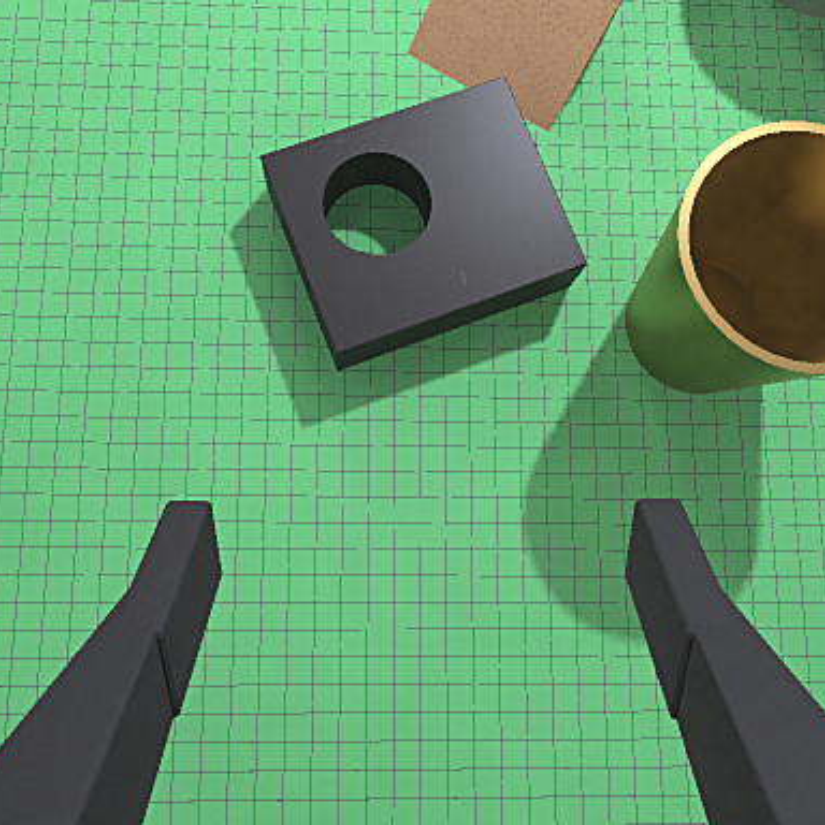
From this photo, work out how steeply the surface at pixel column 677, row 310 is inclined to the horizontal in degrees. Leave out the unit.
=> 82
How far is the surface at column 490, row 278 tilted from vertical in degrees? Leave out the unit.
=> 90
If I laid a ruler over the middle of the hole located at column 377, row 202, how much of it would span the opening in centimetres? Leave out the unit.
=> 3.9
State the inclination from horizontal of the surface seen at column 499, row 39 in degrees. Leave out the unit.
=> 36
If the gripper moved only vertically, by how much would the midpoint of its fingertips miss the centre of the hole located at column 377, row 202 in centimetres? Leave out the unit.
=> 12.3
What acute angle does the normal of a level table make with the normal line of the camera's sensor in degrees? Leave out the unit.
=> 11
